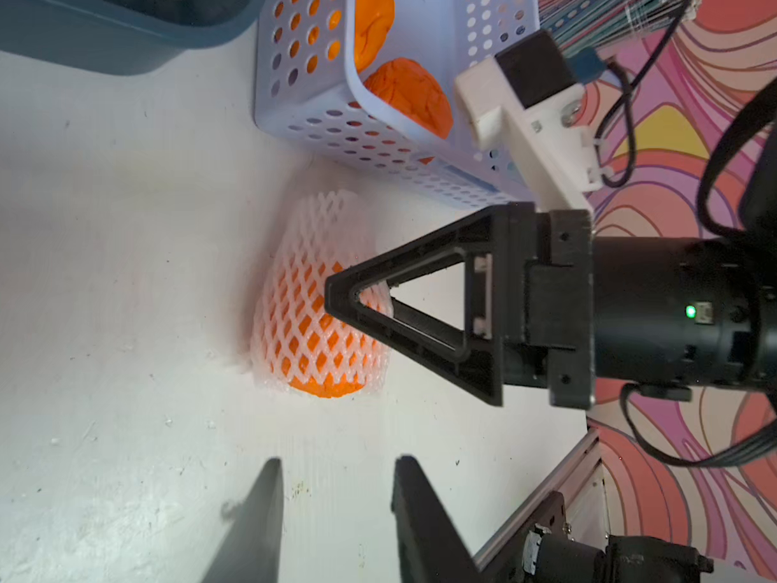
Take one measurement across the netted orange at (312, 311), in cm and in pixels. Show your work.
True span: about 9.5 cm
Opposite edges: (300, 195), (322, 397)
Span in pixels = sqrt((322 - 300)^2 + (397 - 195)^2) = 203 px
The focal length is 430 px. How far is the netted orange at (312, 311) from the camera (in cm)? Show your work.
Depth = focal length * true span / span in pixels = 430 * 9.5 / 203 = 20.1 cm
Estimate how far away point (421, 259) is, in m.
0.172
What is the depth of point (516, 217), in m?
0.153
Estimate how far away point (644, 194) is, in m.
0.615
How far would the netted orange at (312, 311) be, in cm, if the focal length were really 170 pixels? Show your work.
Depth = focal length * true span / span in pixels = 170 * 9.5 / 203 = 8.0 cm
